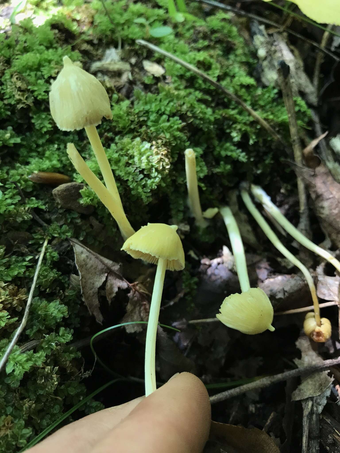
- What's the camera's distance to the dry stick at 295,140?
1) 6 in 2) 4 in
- 1) 6 in
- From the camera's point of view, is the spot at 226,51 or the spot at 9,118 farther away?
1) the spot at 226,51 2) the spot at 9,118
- 1) the spot at 226,51
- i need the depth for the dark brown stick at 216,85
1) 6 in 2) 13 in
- 1) 6 in
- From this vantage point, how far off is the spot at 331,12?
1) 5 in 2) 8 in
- 1) 5 in
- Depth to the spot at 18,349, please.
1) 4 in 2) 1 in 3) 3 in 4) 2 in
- 1) 4 in
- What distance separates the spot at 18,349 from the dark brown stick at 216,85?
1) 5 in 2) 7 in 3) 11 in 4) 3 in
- 1) 5 in
